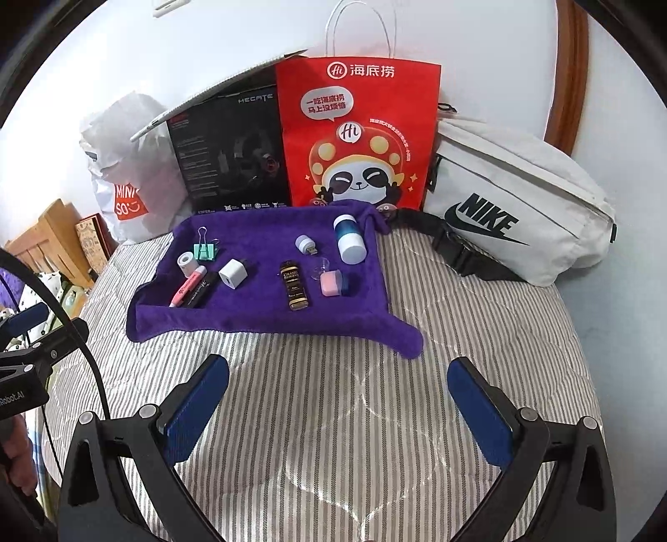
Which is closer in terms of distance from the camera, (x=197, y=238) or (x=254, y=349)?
(x=254, y=349)

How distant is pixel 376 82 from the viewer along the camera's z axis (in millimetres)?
268

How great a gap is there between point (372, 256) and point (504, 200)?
0.21 metres

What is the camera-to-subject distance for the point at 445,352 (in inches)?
10.69

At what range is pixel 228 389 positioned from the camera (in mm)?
248

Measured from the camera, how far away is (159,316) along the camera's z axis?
0.27m

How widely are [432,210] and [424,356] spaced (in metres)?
0.26

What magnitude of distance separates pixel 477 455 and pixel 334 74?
485mm

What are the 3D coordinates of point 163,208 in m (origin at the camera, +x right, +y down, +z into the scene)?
(-0.338, -0.144, 0.393)

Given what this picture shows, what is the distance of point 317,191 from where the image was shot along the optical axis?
39.8cm

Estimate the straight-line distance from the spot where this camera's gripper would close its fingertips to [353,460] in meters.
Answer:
0.15

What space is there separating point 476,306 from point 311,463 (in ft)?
0.91

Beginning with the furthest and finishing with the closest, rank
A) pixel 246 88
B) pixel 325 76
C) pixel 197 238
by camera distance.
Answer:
pixel 197 238 → pixel 246 88 → pixel 325 76

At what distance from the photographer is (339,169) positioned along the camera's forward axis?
1.207ft

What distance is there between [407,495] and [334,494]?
0.223 ft

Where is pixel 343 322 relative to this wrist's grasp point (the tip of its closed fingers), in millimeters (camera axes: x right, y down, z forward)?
(4, 5, 140)

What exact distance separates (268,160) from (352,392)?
1.198 feet

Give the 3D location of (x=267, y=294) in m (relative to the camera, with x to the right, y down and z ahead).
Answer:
(-0.093, 0.015, 0.328)

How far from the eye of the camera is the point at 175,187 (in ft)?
1.30

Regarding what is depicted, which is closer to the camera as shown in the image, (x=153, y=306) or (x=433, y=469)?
(x=433, y=469)

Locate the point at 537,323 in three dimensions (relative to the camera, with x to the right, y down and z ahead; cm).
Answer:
(28.7, 5.8, 28.5)

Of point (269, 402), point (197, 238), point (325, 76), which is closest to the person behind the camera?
point (269, 402)

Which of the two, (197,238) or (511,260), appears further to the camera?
(197,238)

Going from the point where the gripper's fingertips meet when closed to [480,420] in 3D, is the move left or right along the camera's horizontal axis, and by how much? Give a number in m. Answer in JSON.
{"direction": "right", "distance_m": 0.050}

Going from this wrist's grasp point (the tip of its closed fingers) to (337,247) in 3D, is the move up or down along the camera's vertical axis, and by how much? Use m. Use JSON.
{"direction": "up", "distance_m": 0.090}

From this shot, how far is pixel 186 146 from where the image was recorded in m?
0.34

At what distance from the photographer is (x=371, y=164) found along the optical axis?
35.9 cm
